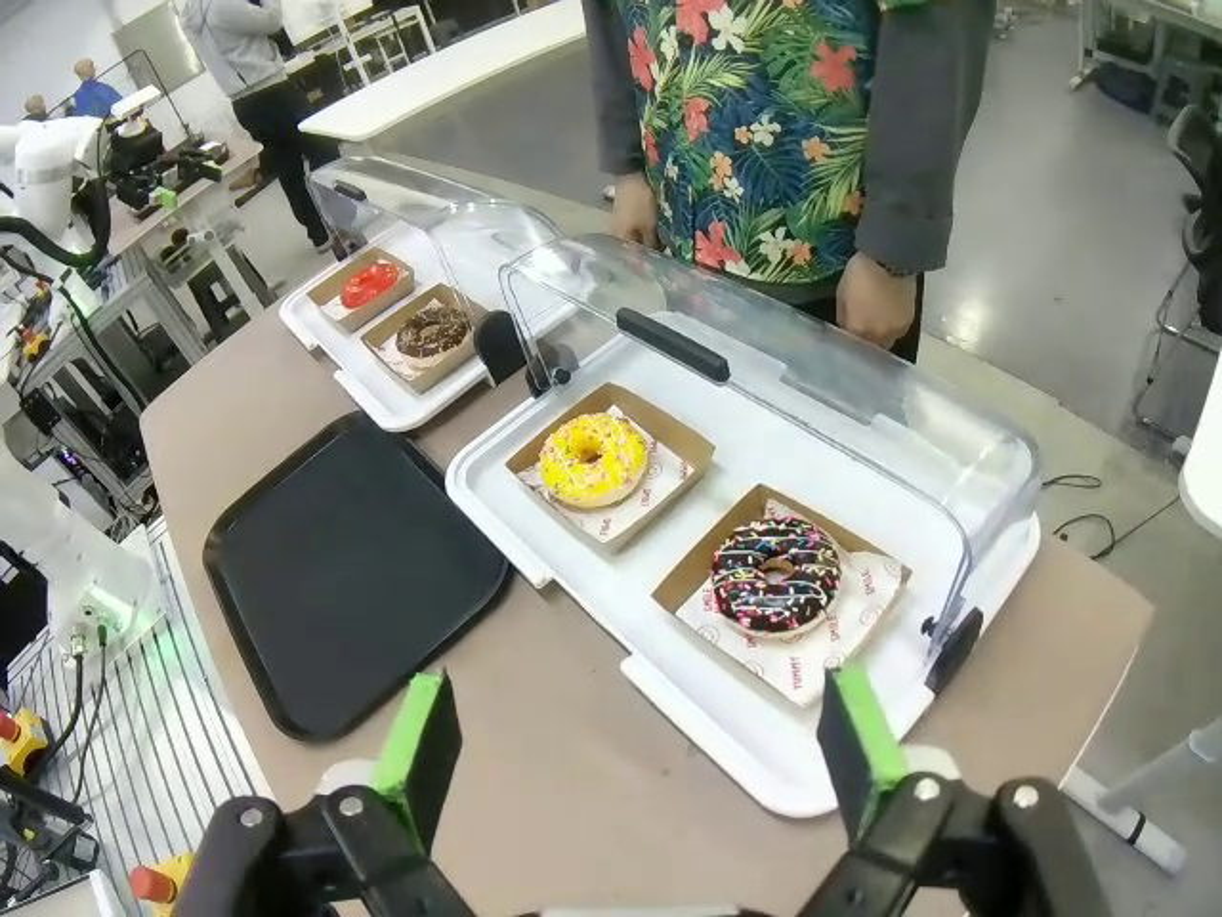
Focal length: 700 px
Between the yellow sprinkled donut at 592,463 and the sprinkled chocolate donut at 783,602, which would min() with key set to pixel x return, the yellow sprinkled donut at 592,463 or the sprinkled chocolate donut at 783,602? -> the yellow sprinkled donut
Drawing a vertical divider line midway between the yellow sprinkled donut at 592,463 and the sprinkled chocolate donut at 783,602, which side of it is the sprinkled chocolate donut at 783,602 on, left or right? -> right
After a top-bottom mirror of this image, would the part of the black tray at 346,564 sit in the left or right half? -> left
